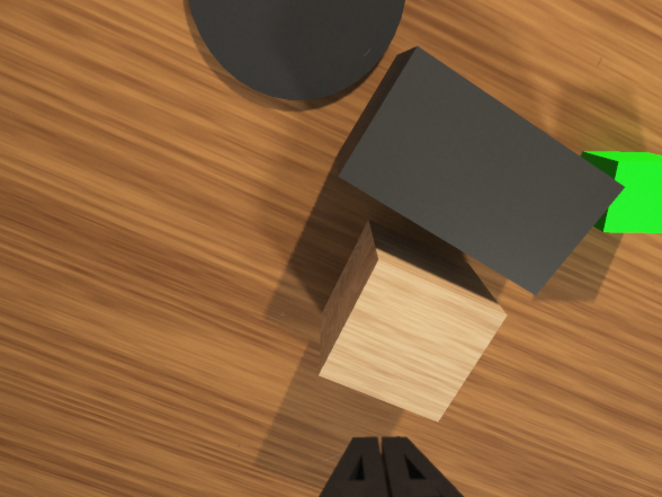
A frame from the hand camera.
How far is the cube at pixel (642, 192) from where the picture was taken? 21.2 cm
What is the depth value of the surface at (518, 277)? 19.8 cm
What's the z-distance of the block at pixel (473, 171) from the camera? 18.3 cm
